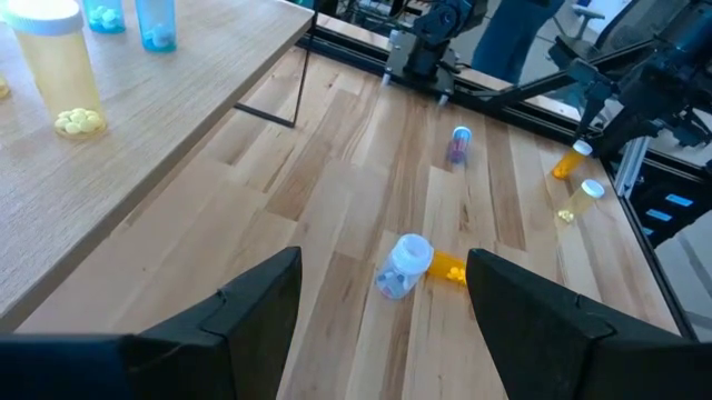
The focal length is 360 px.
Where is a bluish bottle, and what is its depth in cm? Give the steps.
Pixel: (157, 35)
Endpoints: (139, 26), (174, 25)
Apparent size = √((174 - 139)² + (26 - 25)²) = 35 px
Real size ≈ 2.3 cm
Distance = focal length · real size / apparent size = 360 · 2.3 / 35 = 23.7 cm
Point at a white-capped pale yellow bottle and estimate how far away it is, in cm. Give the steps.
Pixel: (46, 21)
Endpoints: (33, 75), (87, 51)
Apparent size = √((87 - 33)² + (75 - 51)²) = 59 px
Real size ≈ 2.5 cm
Distance = focal length · real size / apparent size = 360 · 2.5 / 59 = 15.3 cm
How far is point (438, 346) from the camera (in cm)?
32.2
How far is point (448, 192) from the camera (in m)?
0.472
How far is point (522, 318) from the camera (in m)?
0.078
